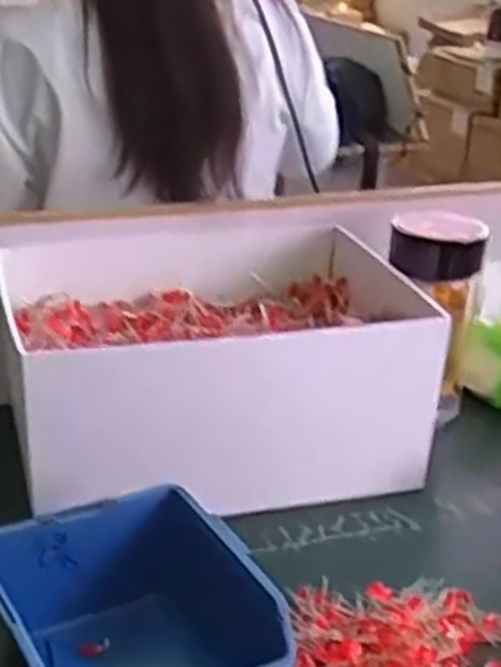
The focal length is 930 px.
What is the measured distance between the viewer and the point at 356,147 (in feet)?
4.679

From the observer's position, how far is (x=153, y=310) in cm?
65.3

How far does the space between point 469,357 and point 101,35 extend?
54.7cm

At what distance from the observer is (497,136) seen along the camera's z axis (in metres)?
2.640

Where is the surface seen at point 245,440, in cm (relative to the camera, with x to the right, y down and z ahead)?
(-0.3, 6.3, 54.4)

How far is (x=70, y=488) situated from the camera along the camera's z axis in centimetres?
51.2

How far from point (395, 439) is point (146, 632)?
8.22 inches

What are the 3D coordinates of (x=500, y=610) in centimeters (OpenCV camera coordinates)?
(13.3, 14.7, 48.0)

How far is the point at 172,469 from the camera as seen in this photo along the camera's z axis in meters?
0.535

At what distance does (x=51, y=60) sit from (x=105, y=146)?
10.6 cm

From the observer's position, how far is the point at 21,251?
62.8cm

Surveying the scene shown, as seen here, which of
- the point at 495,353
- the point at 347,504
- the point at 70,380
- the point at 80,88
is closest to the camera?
the point at 70,380

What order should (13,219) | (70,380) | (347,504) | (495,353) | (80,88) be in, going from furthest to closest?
(80,88)
(495,353)
(13,219)
(347,504)
(70,380)

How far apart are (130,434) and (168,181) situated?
538 millimetres

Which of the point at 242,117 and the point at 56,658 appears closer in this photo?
the point at 56,658

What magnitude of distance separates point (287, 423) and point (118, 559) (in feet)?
0.468

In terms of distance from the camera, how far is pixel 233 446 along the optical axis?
542 mm

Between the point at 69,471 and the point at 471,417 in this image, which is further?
the point at 471,417

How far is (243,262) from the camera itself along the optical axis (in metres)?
0.676

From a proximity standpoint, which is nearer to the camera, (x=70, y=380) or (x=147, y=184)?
(x=70, y=380)

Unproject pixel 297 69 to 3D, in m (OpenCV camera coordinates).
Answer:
(0.055, -0.308, 1.137)

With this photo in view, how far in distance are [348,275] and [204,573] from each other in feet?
0.970

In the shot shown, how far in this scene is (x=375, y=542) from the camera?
534 mm
